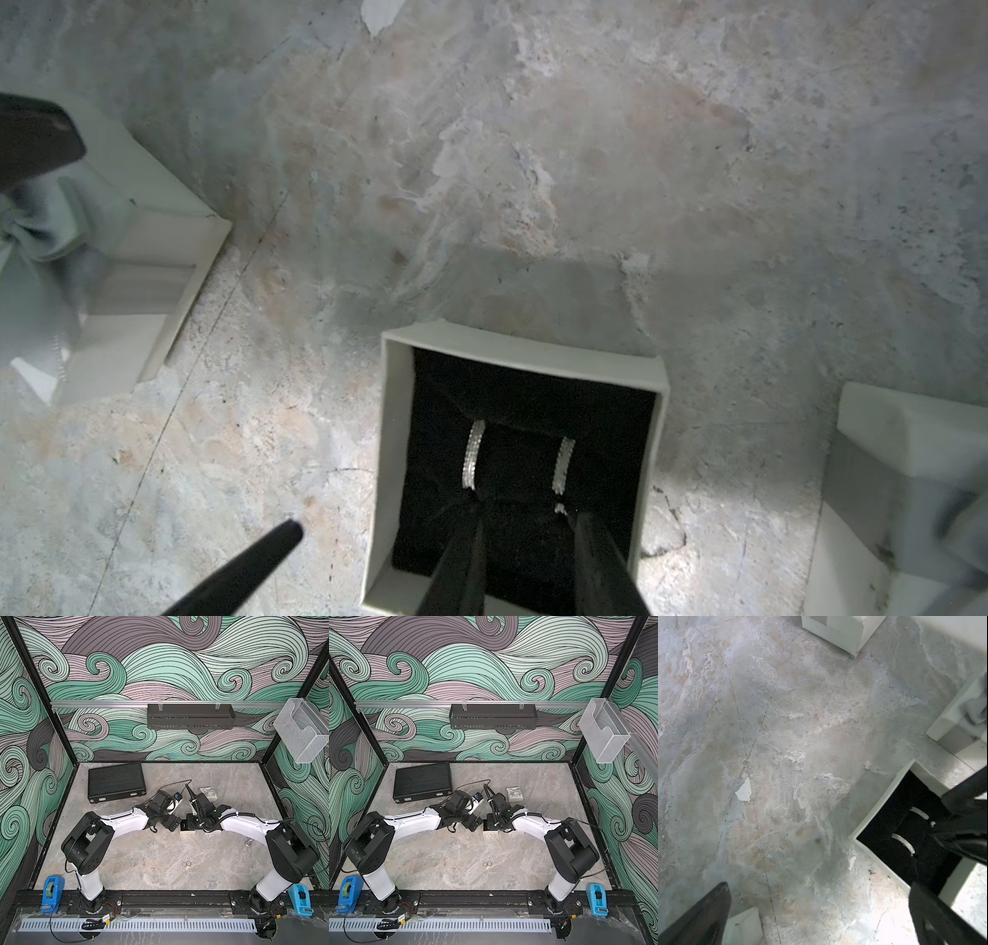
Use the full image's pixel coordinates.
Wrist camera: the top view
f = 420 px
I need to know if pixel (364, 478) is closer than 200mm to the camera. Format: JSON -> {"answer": true}
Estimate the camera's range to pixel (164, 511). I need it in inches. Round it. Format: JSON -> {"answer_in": 7}
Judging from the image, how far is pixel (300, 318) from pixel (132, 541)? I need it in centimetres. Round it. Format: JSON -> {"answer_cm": 13}
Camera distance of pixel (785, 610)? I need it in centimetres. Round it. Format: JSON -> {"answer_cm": 12}
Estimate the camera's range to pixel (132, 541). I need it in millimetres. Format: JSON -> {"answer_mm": 196}
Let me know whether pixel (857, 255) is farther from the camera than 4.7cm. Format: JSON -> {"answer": true}
